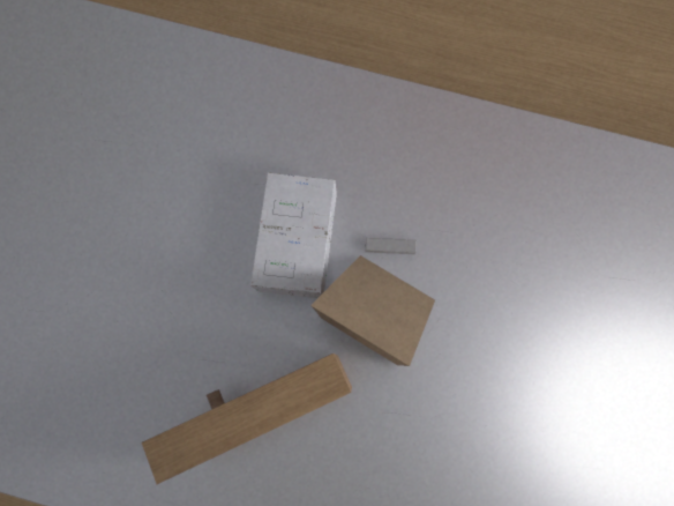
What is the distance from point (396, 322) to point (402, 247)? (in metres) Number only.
0.120
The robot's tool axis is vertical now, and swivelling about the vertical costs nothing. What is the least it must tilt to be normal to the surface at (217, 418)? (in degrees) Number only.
0
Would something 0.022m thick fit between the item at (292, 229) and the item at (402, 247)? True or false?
True.
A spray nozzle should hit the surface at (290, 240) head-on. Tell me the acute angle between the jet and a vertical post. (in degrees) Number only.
0
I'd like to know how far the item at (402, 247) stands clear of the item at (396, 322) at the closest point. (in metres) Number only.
0.006
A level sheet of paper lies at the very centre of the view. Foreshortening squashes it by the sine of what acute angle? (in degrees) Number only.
77
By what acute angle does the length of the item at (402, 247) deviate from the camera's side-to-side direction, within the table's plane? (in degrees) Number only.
3
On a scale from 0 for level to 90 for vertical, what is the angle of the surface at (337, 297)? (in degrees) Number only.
57
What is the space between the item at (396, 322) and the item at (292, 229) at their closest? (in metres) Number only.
0.010
